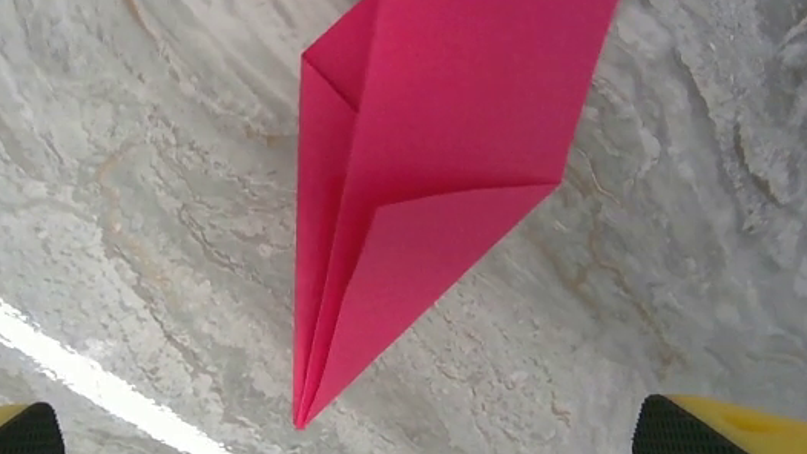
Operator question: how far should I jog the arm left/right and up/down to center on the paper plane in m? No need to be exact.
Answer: 0.03 right, 0.02 up
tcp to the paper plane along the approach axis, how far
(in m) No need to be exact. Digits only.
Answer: 0.12
